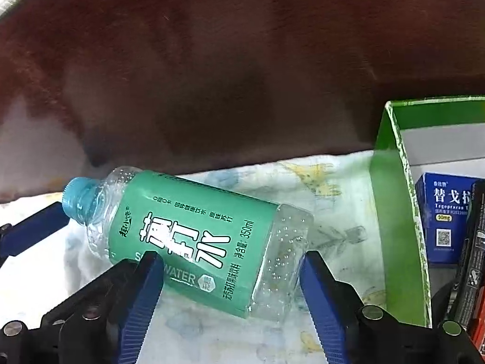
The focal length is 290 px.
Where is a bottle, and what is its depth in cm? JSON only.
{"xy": [196, 241], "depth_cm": 11.3}
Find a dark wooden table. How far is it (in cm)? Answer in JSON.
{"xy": [256, 41], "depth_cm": 9.9}
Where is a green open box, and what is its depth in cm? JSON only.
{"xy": [396, 190], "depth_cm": 11.3}
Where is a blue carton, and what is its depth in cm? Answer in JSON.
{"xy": [452, 218], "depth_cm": 12.6}
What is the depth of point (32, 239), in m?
0.150
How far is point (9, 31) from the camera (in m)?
0.081
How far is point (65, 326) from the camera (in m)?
0.064
